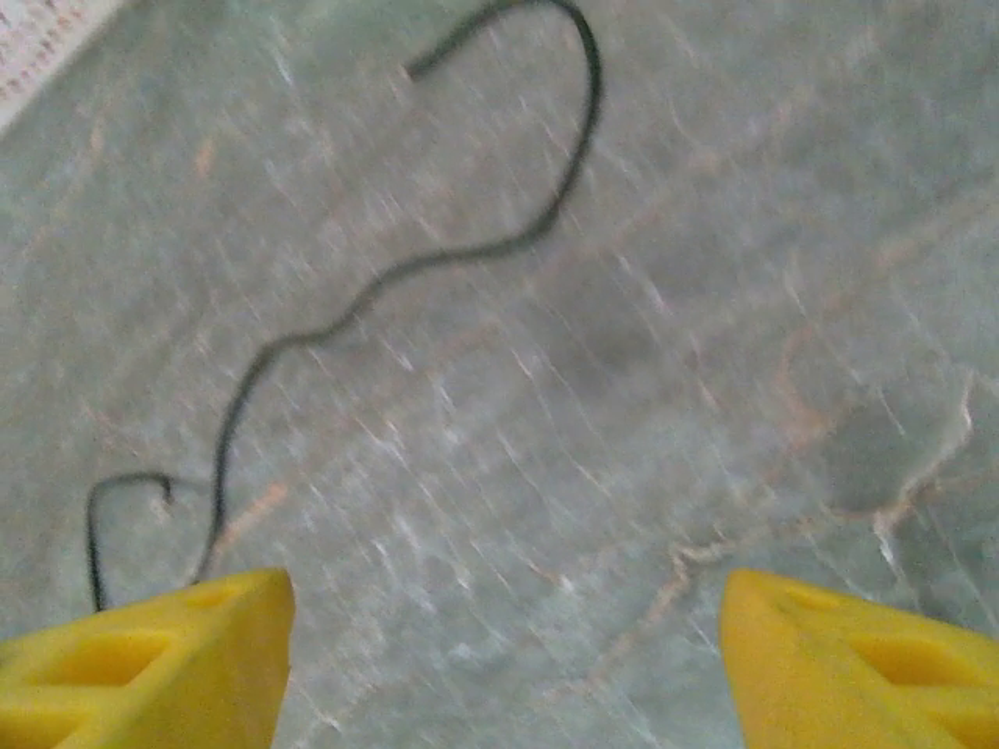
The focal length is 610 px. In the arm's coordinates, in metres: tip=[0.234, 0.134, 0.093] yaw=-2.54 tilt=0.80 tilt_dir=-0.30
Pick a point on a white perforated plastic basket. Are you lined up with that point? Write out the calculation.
White perforated plastic basket: at (42, 31)
Spot straight below the gripper: (672, 538)
Offset right in the picture ≈ -0.329 m
Offset up in the picture ≈ 0.255 m
Picture right, in the arm's axes = (cos(yaw), sin(yaw)) = (cos(-2.54), sin(-2.54)) = (-0.824, -0.566)
Picture up, in the arm's axes = (-sin(yaw), cos(yaw)) = (0.566, -0.824)
Move = offset right × picture right + offset up × picture up = -0.329 × (-0.824, -0.566) + 0.255 × (0.566, -0.824) = (0.415, -0.024) m
Target = tip + move = (0.234, 0.134) + (0.415, -0.024) = (0.649, 0.110) m
Distance to move = √(0.415² + (-0.024)²) = 0.416 m
Lined up (within 0.02 m)? 0.416 ≥ 0.02, so no
